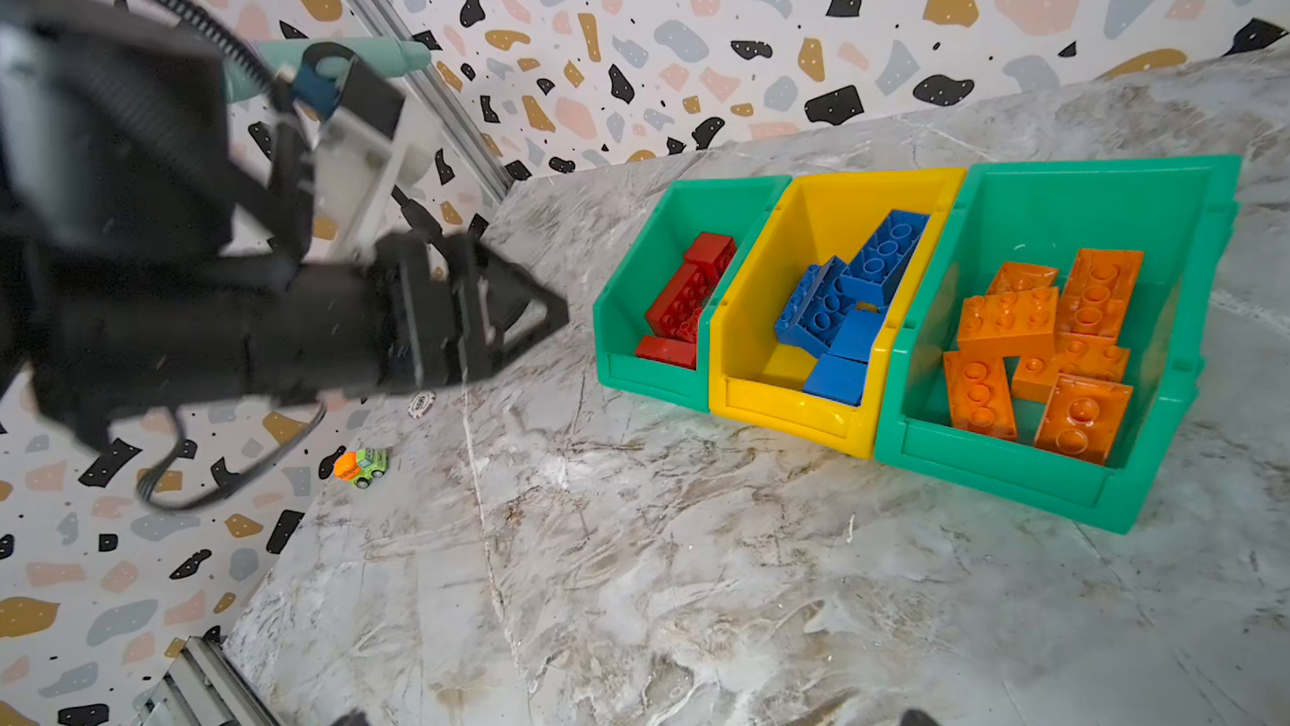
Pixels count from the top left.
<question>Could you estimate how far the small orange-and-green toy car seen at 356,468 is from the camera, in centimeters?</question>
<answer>60.8</answer>
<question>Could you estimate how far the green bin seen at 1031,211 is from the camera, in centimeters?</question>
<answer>32.8</answer>
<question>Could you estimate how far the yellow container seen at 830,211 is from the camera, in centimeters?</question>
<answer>40.8</answer>
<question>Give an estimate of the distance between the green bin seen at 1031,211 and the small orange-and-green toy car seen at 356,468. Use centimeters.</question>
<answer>65.0</answer>
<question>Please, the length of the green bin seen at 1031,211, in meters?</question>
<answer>0.183</answer>
